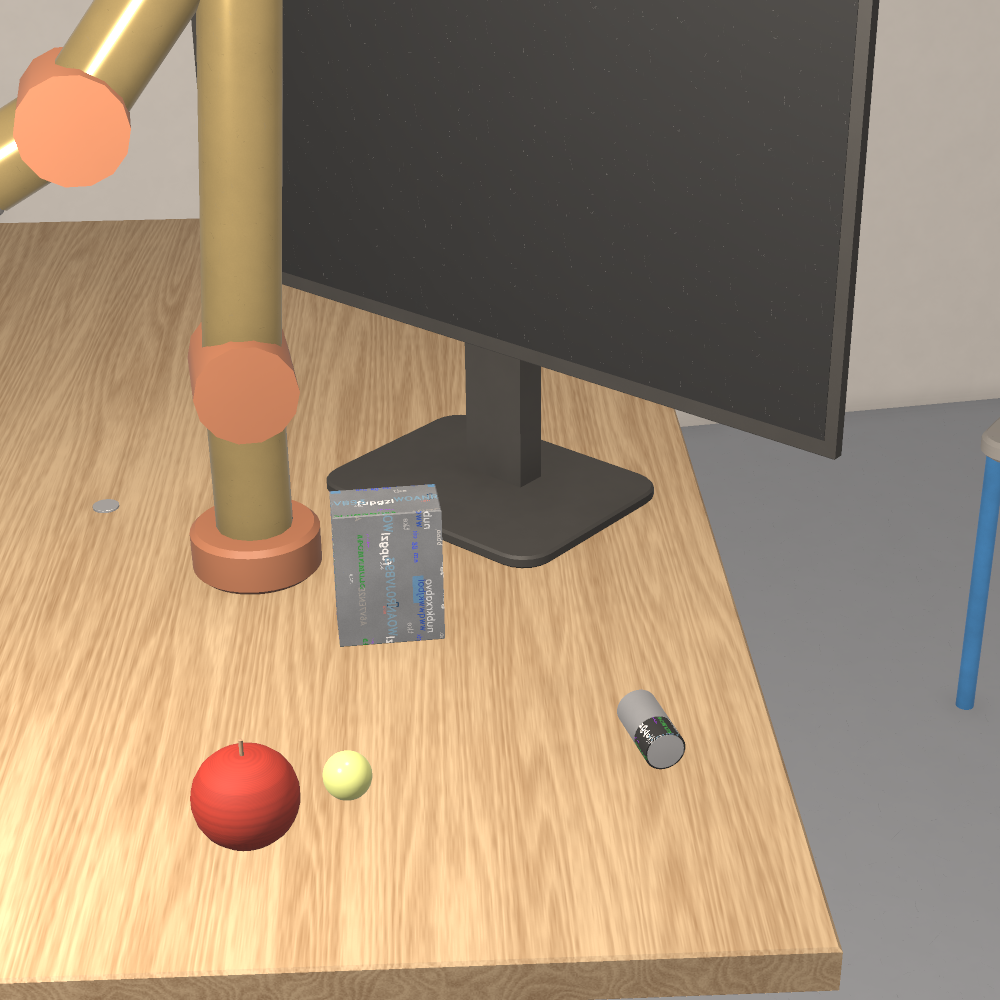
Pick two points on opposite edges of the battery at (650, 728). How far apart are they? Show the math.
Physical size ≈ 2.5 cm
Edge pixels: (633, 740), (668, 717)
Size in the image = √((668 − 633)² + (740 − 717)²) = 42 px
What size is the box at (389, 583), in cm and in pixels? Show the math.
Physical size ≈ 10.6 cm
Edge pixels: (384, 488), (393, 642)
Size in the image = √((393 − 384)² + (642 − 488)²) = 154 px
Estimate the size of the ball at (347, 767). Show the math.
Physical size ≈ 2.9 cm
Edge pixels: (347, 750), (347, 800)
Size in the image = 800 − 750 = 50 px
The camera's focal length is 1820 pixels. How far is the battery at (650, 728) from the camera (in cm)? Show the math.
Depth = focal length × physical size / size in the image = 1820 × 2.5 / 42 = 108.3 cm
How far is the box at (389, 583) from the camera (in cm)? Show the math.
Depth = focal length × physical size / size in the image = 1820 × 10.6 / 154 = 125.3 cm
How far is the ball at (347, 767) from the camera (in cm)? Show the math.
Depth = focal length × physical size / size in the image = 1820 × 2.9 / 50 = 105.6 cm
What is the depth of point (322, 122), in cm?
139.4
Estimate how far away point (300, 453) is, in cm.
149.2
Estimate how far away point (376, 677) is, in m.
1.19
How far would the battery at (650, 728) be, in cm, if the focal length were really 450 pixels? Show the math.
Depth = focal length × physical size / size in the image = 450 × 2.5 / 42 = 26.8 cm
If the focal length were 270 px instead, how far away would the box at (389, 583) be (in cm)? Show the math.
Depth = focal length × physical size / size in the image = 270 × 10.6 / 154 = 18.6 cm
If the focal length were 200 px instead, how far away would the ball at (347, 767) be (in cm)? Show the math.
Depth = focal length × physical size / size in the image = 200 × 2.9 / 50 = 11.6 cm
